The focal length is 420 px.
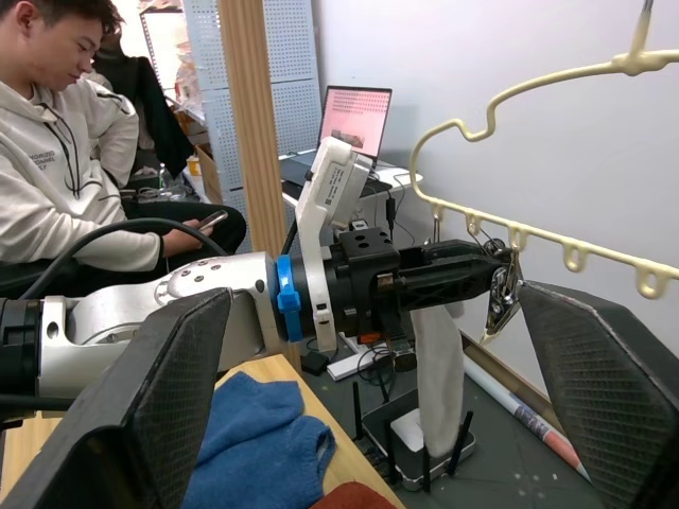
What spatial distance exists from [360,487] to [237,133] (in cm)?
39.6

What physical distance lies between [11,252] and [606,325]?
1.029 m

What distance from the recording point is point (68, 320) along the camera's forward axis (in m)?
0.215

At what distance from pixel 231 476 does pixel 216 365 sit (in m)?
0.326

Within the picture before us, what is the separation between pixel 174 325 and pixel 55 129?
107.7 cm

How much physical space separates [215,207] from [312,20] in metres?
0.882

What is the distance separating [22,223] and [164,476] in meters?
0.961

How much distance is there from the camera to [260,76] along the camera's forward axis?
0.469 meters

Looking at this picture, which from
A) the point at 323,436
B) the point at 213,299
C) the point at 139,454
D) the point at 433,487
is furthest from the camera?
the point at 433,487

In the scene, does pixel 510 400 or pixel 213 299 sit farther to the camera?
pixel 510 400

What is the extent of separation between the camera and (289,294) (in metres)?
0.221

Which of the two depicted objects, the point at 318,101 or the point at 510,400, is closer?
the point at 510,400

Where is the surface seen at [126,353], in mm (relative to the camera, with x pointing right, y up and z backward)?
(-36, -17, -70)

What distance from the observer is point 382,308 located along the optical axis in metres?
0.231

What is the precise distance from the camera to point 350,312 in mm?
229

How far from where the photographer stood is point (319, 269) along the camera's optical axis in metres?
0.223

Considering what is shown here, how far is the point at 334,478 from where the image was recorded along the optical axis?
0.369 m

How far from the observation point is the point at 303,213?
21.9cm

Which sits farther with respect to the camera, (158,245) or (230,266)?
(158,245)

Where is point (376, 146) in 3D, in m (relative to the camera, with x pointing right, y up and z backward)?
(0.108, 0.317, -1.246)

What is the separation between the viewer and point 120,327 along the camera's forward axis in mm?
208

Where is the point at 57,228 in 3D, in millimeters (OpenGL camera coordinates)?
(-582, 50, -848)

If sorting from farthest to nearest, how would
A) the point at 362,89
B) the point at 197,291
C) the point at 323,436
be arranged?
1. the point at 362,89
2. the point at 323,436
3. the point at 197,291
